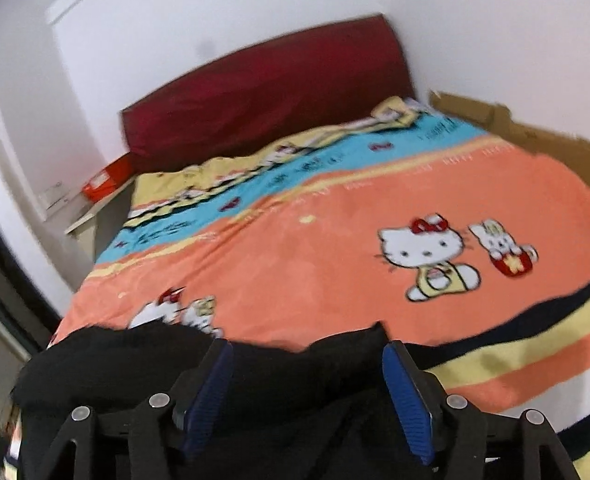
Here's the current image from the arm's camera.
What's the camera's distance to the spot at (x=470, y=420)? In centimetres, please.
5.5 cm
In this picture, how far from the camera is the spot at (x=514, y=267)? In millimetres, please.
318 mm
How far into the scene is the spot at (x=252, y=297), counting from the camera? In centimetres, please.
47.6 cm
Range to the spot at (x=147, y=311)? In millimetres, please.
524 mm
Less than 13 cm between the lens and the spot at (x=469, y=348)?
No
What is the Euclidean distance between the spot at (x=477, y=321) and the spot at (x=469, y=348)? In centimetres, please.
4.5 cm
